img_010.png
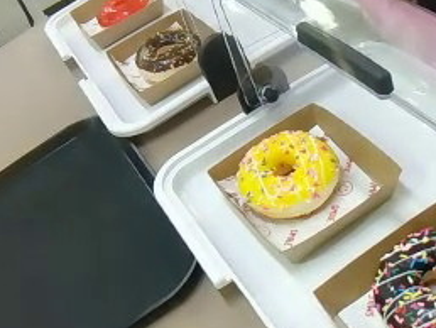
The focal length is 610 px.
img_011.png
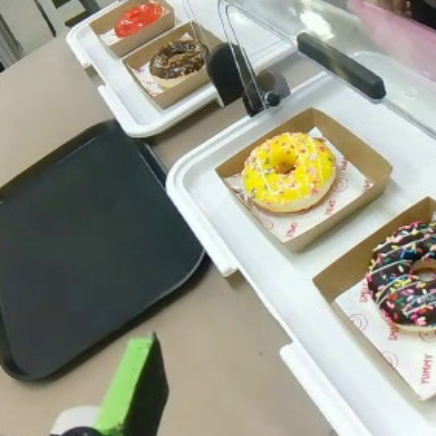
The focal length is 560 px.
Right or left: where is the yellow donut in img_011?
Right.
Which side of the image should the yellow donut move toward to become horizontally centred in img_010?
Left.
